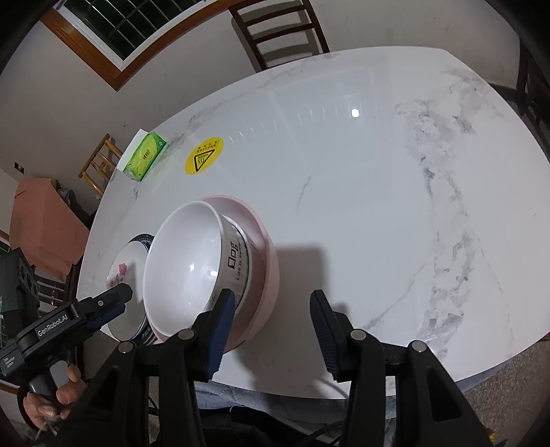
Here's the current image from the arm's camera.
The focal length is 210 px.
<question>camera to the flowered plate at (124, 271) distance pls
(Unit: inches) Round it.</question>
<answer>About 13 in.</answer>
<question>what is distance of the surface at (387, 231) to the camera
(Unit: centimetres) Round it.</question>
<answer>About 20 cm.</answer>
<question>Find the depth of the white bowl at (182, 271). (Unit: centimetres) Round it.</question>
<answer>About 20 cm.</answer>
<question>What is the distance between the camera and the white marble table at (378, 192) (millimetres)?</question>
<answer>About 215 mm.</answer>
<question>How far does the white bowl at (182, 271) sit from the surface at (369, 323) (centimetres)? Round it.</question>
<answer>About 19 cm.</answer>
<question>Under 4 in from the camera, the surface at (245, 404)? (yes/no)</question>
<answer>No.</answer>
